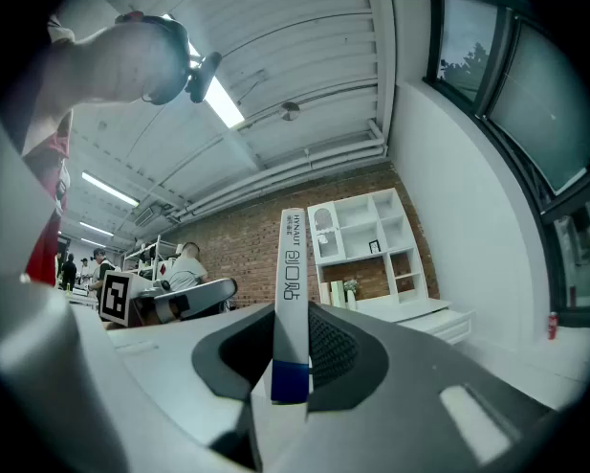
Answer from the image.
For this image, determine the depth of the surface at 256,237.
2.14 m.
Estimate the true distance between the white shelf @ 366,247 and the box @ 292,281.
1.63 m.
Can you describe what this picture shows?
A wide-angle view from a gripper holding a slim white packet with black lettering and a blue end, in a bright room with a brick wall, a white shelving unit, windows and several people in the background.
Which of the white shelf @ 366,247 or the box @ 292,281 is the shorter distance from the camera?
The box.
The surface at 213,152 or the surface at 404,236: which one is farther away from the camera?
The surface at 213,152.
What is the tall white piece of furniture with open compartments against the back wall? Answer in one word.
Shelf
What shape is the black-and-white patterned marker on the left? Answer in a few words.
Roughly square
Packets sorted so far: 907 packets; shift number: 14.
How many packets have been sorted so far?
So far, 907 packets have been sorted.
